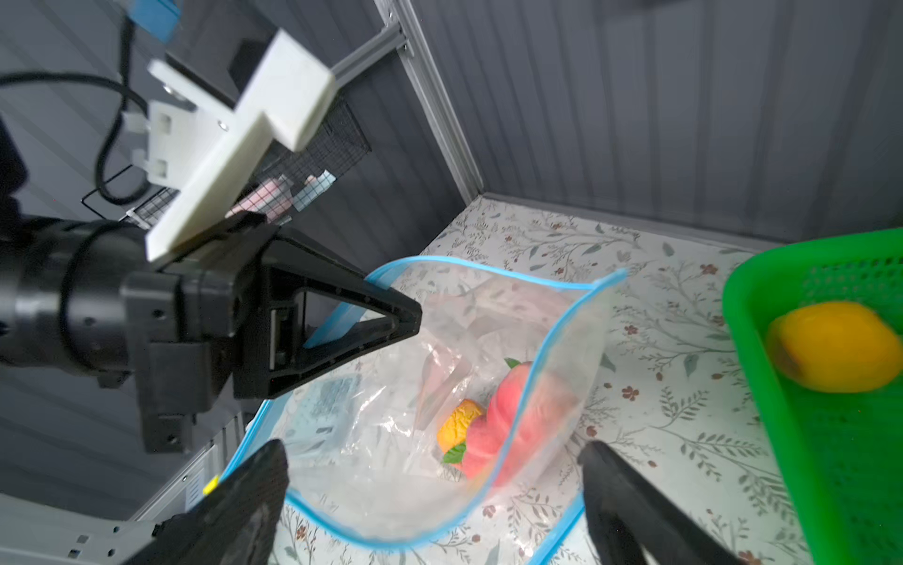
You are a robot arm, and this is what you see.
| gripper lateral delta to the green leaf near (x=691, y=358) | 11.1 in right. |
| tool tip to the green leaf near (x=691, y=358) along axis | 8.6 in. |
